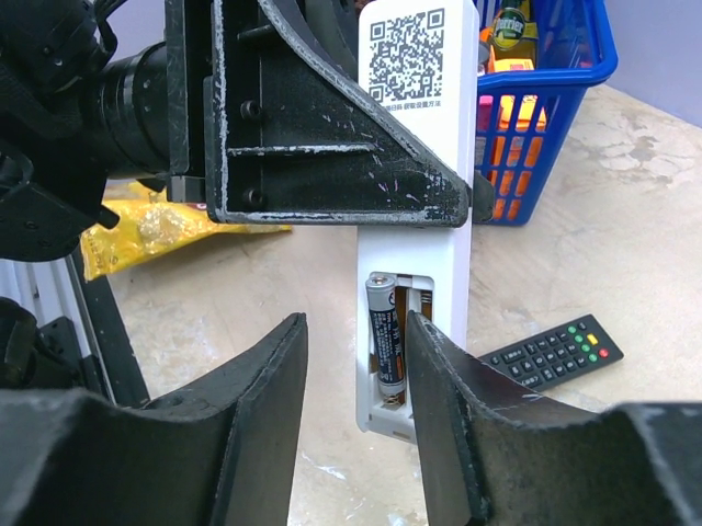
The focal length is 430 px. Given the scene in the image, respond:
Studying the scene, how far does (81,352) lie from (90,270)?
92mm

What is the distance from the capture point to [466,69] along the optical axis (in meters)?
0.13

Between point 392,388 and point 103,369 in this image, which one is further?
point 103,369

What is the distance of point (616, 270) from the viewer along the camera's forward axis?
431 millimetres

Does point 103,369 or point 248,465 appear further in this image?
point 103,369

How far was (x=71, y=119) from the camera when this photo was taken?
0.19 meters

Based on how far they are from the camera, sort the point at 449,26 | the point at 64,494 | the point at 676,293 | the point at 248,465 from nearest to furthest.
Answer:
1. the point at 64,494
2. the point at 248,465
3. the point at 449,26
4. the point at 676,293

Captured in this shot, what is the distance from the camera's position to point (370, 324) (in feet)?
0.49

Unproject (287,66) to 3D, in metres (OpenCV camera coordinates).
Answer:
(-0.024, -0.069, 0.145)

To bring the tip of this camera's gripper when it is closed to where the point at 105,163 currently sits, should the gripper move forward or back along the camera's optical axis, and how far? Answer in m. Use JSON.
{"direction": "forward", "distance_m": 0.059}

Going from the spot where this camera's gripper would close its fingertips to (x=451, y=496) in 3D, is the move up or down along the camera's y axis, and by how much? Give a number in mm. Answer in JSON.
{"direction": "down", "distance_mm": 23}

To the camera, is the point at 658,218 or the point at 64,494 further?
the point at 658,218

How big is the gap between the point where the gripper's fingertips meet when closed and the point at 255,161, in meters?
0.07

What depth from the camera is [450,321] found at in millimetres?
136

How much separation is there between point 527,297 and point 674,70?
0.36m

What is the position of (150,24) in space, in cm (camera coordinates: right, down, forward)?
(-25.4, -29.8, 51.7)

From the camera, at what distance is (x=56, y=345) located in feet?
1.56

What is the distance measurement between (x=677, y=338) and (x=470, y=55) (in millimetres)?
379

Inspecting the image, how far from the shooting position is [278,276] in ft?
1.62

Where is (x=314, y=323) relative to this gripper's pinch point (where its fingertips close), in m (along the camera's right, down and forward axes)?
(-0.046, 0.039, 0.302)

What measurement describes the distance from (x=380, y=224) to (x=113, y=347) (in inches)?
17.89

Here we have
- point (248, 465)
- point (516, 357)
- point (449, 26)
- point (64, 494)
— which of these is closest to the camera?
point (64, 494)

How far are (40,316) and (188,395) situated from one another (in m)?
0.57

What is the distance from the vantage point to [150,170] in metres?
0.20

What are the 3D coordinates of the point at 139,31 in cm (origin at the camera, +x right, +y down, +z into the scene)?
(-26.6, -28.8, 51.5)

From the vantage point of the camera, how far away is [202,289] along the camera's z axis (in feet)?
1.64
